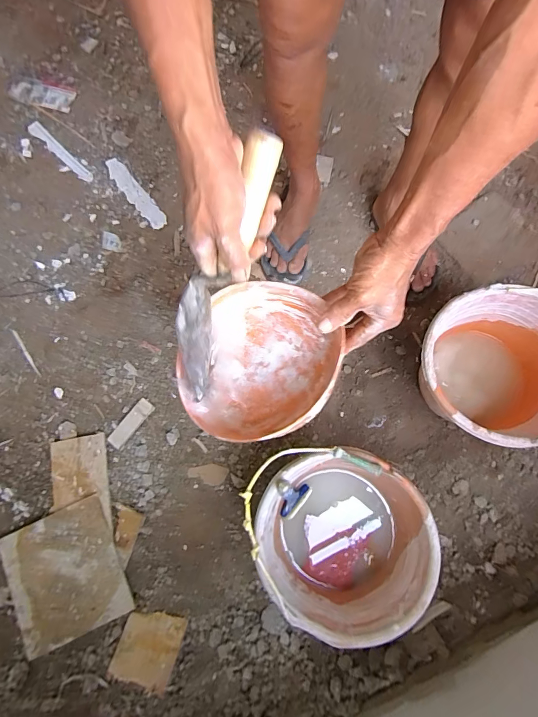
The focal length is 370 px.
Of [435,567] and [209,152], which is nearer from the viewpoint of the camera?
[209,152]

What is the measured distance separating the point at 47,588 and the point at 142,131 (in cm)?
108.6

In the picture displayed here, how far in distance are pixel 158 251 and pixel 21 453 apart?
553mm

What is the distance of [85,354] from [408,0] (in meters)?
1.296

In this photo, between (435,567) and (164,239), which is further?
(164,239)

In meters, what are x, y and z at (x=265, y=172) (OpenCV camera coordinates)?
(-0.003, -0.171, 0.340)

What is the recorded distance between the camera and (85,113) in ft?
3.211

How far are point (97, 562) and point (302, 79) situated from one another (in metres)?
0.935

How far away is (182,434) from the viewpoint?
2.658ft

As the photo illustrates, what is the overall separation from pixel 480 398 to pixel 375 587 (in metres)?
0.420

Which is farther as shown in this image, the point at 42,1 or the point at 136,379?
the point at 42,1

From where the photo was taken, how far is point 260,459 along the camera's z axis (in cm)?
79.2

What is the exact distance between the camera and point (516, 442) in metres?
0.581

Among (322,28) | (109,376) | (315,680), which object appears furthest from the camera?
(109,376)

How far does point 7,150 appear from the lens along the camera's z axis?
0.949 metres

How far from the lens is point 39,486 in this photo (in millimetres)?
802

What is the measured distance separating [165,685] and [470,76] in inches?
37.19

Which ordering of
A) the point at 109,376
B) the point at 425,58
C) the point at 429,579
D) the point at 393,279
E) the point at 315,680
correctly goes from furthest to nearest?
the point at 425,58 > the point at 109,376 > the point at 315,680 > the point at 429,579 > the point at 393,279

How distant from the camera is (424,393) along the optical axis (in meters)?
0.774

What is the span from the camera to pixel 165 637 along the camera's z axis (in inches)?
27.50

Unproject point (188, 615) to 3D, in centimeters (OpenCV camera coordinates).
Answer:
(-15.7, 49.9, 71.5)

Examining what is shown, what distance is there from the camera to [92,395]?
0.831m

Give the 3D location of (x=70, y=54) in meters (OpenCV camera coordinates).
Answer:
(-0.542, -0.831, 1.007)
